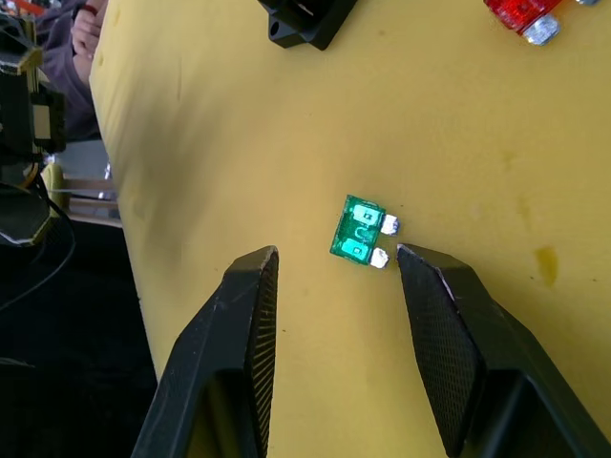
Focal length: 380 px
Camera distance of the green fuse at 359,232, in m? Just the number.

0.116

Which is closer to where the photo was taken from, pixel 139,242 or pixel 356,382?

pixel 356,382

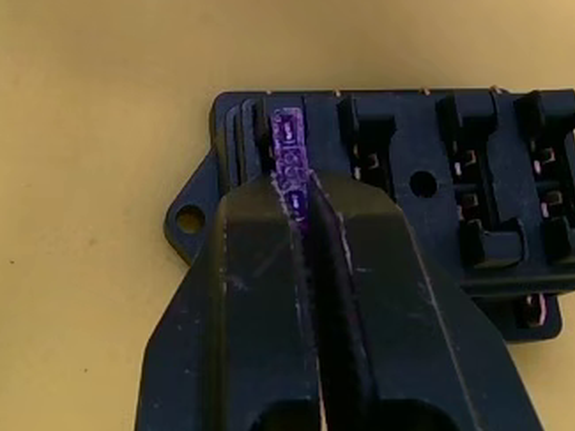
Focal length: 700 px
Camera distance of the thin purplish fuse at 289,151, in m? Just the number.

0.113

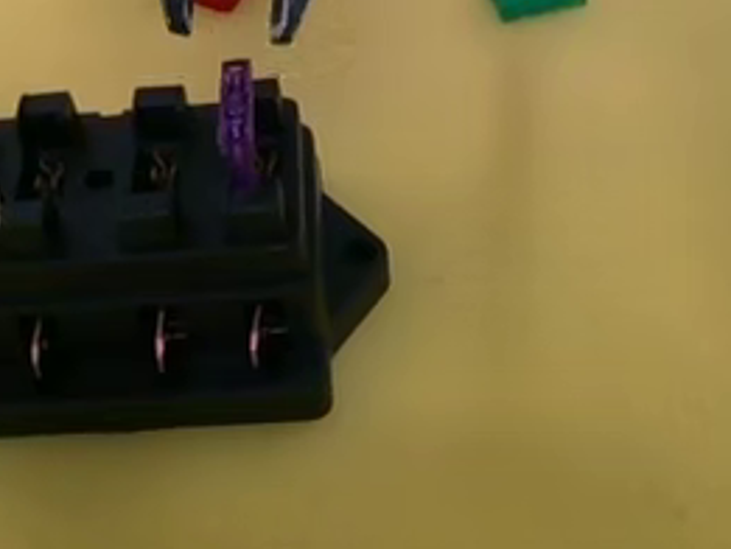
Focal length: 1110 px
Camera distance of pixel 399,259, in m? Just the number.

0.180

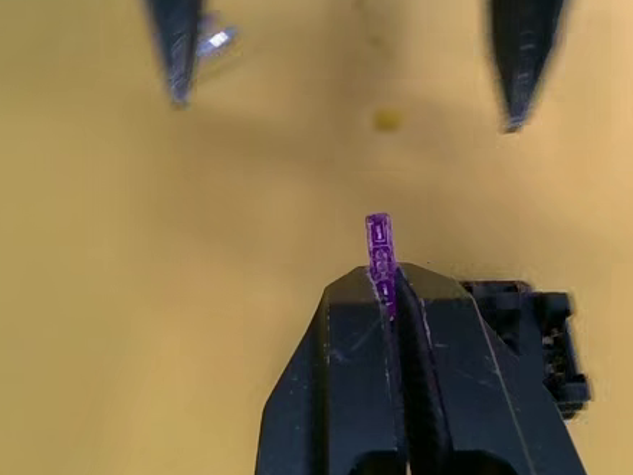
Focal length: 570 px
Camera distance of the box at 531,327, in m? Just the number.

0.164

